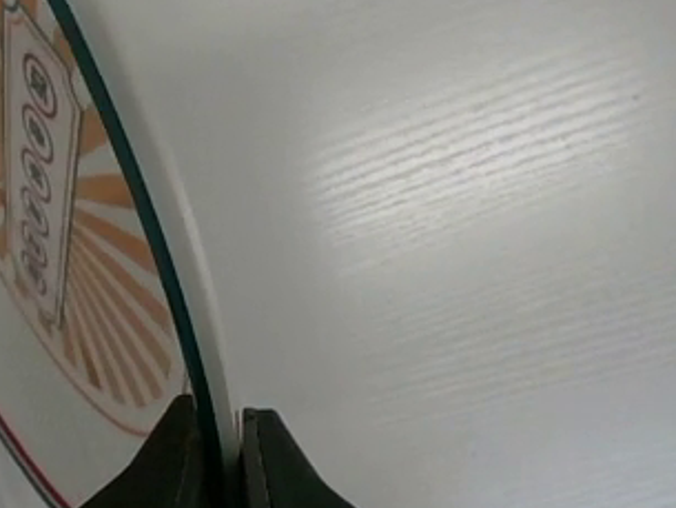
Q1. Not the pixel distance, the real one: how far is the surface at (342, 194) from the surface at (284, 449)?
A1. approx. 25 cm

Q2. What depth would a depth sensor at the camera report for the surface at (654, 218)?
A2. approx. 37 cm

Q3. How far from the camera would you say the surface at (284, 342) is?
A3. approx. 37 cm

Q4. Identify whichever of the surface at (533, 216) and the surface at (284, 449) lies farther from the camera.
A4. the surface at (533, 216)

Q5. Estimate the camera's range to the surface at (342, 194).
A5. approx. 36 cm

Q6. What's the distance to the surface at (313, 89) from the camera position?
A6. approx. 36 cm

